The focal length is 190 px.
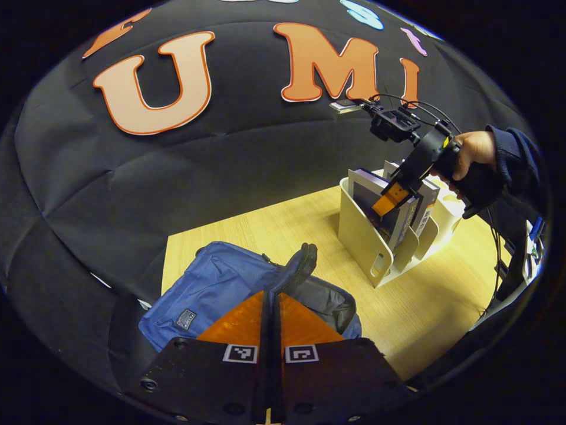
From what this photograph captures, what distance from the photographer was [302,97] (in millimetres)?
414

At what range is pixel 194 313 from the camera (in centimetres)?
26.9

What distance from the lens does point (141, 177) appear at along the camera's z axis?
422 mm

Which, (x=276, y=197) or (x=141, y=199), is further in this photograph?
(x=276, y=197)

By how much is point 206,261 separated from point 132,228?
37.3 centimetres

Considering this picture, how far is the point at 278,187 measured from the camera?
0.636 metres

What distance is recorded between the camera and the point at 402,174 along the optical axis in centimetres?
23.3

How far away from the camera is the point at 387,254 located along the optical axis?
316 mm

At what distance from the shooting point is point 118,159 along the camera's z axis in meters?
0.347

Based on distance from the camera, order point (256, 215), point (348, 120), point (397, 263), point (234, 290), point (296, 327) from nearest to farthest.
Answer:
point (296, 327)
point (234, 290)
point (397, 263)
point (348, 120)
point (256, 215)

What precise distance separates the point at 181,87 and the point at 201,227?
1.726ft

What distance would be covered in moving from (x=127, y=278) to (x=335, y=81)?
99.5 centimetres

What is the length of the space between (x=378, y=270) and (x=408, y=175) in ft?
0.825

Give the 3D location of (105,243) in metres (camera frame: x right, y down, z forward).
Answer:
(-0.580, 0.115, 0.405)

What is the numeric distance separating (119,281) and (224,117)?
0.700 meters

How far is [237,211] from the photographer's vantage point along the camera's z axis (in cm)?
65.7

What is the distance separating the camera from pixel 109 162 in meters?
0.336

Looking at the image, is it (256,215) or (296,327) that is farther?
(256,215)

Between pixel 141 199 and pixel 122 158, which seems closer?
pixel 122 158

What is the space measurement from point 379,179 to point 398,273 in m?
0.261

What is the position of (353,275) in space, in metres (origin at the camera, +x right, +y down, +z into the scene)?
(0.176, 0.174, 0.417)

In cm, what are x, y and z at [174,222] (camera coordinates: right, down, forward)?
(-38.2, 4.1, 58.6)

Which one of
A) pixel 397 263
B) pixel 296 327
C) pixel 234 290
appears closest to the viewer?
pixel 296 327
